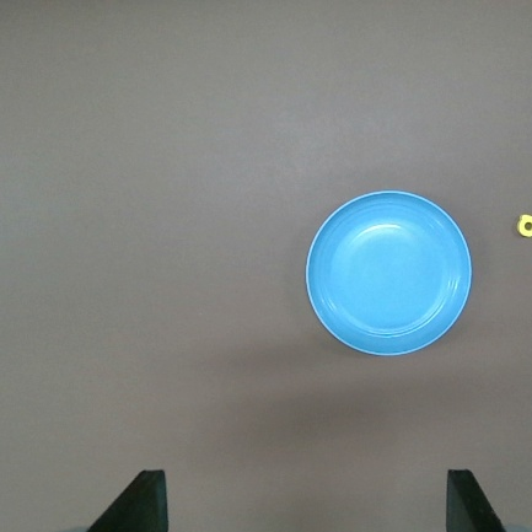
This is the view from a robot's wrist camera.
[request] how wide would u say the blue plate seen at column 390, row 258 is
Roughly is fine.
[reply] Approximately 0.20 m.
